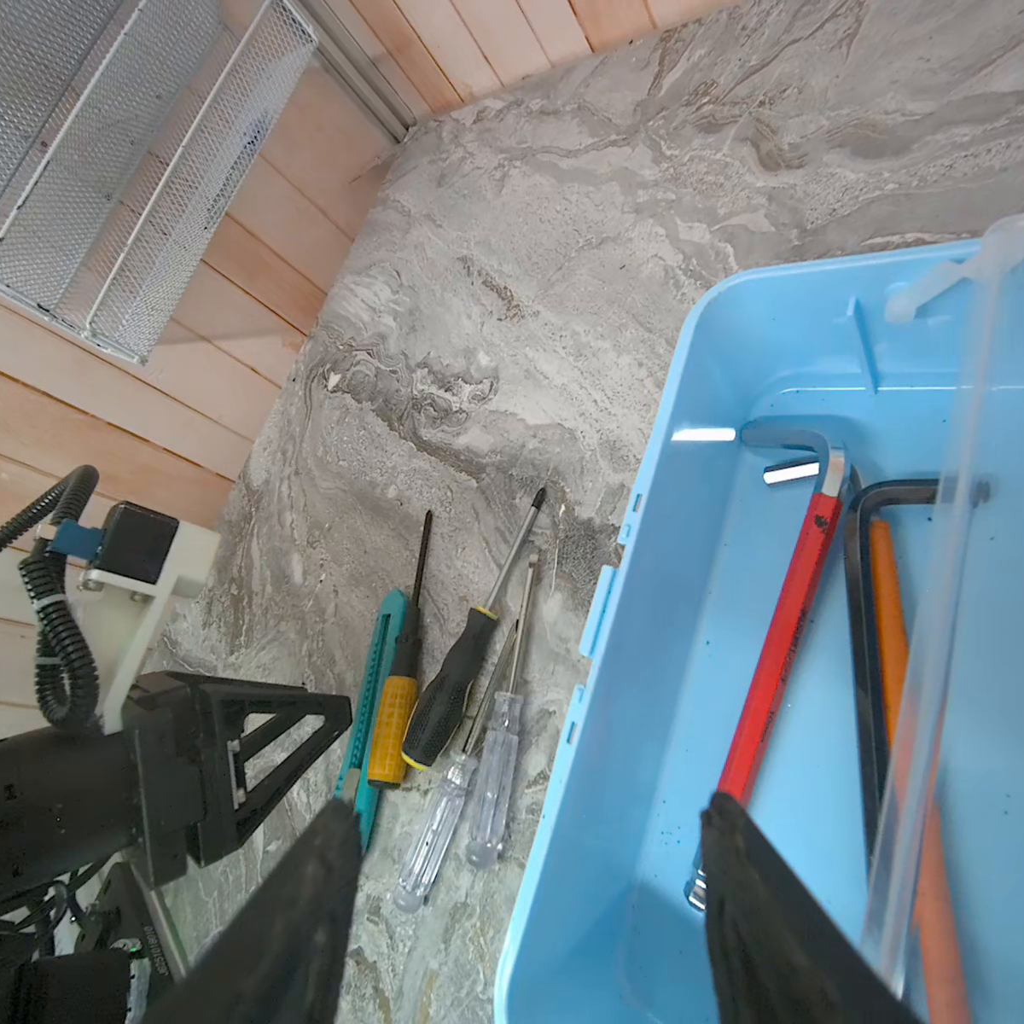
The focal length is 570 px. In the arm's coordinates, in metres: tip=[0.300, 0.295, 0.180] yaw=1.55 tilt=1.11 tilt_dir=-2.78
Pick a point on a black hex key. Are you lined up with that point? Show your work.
Black hex key: pixel (859, 621)
Where the gripper would land if lowered straight down: (779, 837)
Gap right in the image ≈ 0.046 m
Gap up in the image ≈ 0.063 m
Image right, in the arm's axes = (cos(yaw), sin(yaw)) = (cos(1.55), sin(1.55)) = (0.021, 1.000)
Image up, in the arm's axes = (-sin(yaw), cos(yaw)) = (-1.000, 0.021)
Move = gap right · image right + gap up · image up = 0.046 · (0.021, 1.000) + 0.063 · (-1.000, 0.021) = (-0.062, 0.047) m
Goal = tip + move = (0.300, 0.295) + (-0.062, 0.047) = (0.238, 0.342) m
Length of the move = √((-0.062)² + 0.047²) = 0.078 m
Lined up (within 0.02 m)? 0.078 ≥ 0.02, so no
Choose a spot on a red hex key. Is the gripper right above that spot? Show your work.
Red hex key: pixel (781, 621)
Where the gripper would land if lowered straight down: (779, 837)
Gap right in the image ≈ 0.020 m
Gap up in the image ≈ 0.067 m
Image right, in the arm's axes = (cos(yaw), sin(yaw)) = (cos(1.55), sin(1.55)) = (0.021, 1.000)
Image up, in the arm's axes = (-sin(yaw), cos(yaw)) = (-1.000, 0.021)
Move = gap right · image right + gap up · image up = 0.020 · (0.021, 1.000) + 0.067 · (-1.000, 0.021) = (-0.067, 0.021) m
Goal = tip + move = (0.300, 0.295) + (-0.067, 0.021) = (0.233, 0.316) m
Length of the move = √((-0.067)² + 0.021²) = 0.070 m
Lined up (within 0.02 m)? 0.070 ≥ 0.02, so no
